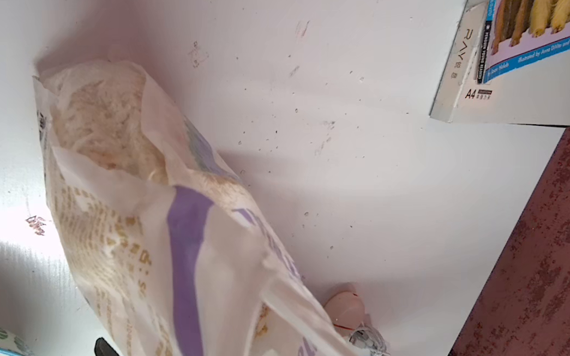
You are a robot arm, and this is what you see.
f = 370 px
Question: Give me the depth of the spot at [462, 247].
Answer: 50.2cm

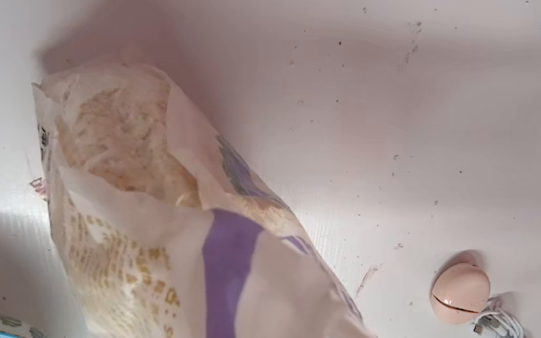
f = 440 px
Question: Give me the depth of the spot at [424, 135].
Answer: 31.5cm

